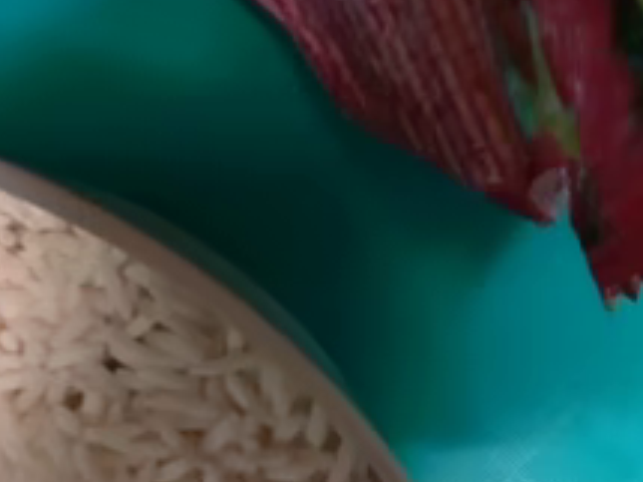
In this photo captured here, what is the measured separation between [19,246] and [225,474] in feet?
0.107

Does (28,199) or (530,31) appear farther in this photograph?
(28,199)

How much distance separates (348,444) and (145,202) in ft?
0.116

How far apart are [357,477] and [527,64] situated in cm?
5.3

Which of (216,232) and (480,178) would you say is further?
(216,232)

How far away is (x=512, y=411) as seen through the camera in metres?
0.117

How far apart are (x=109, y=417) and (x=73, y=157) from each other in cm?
2.9

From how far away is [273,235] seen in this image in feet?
0.376

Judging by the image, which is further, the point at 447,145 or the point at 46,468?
the point at 46,468

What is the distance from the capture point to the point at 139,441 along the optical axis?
0.364ft

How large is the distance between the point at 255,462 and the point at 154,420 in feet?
0.039

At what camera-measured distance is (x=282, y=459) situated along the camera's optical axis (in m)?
0.110

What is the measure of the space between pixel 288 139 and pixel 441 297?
2.5 centimetres

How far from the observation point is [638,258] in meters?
0.069

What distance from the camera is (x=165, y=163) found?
0.114 m

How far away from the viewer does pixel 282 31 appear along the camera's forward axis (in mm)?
110

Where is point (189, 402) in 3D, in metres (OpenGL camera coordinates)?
(-0.014, -0.018, -0.110)

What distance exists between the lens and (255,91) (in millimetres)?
112

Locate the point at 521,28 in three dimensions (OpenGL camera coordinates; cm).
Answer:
(1.6, 1.7, -7.8)

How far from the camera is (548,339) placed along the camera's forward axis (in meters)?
0.115

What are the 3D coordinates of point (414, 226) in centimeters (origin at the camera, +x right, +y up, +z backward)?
(1.1, 0.2, -11.3)
